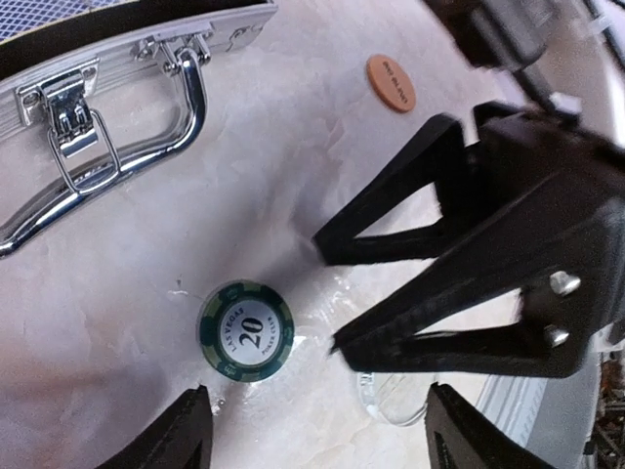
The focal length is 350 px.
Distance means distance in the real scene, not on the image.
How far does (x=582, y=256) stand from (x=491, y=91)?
16.24 inches

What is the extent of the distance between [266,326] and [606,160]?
5.23 inches

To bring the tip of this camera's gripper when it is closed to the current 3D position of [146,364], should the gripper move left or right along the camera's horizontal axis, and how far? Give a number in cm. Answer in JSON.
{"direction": "left", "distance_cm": 6.0}

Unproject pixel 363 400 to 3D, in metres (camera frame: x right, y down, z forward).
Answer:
(0.025, 0.083, 0.159)

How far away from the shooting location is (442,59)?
1.006 feet

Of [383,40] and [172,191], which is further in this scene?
[383,40]

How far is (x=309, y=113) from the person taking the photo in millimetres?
176

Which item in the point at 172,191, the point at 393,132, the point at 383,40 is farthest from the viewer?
the point at 383,40

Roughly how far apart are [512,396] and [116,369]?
1.027 feet

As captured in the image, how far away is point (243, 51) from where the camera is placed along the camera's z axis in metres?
0.158

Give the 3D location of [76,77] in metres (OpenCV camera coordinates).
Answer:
(-0.071, -0.047, 0.079)

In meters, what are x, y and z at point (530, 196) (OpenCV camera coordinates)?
(0.051, -0.009, 0.070)

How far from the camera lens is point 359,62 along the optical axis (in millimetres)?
215

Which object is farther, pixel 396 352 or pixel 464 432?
pixel 396 352

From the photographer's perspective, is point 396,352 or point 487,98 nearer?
point 396,352

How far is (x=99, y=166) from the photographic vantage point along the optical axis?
0.099 m

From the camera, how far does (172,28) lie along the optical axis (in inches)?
3.98

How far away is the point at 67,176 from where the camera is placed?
88mm

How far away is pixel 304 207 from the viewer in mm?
161

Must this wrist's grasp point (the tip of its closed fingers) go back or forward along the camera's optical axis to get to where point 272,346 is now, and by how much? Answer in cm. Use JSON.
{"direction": "forward", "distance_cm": 4.2}

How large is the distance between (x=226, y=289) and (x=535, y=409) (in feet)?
1.192

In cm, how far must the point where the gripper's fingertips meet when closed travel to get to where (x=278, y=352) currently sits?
4.6

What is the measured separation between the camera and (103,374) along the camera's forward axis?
96 millimetres

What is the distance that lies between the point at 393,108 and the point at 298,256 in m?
0.135

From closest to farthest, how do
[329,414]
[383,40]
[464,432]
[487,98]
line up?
[464,432] → [329,414] → [383,40] → [487,98]

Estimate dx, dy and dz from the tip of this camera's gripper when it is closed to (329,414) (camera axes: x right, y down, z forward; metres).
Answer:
(0.006, 0.032, 0.051)
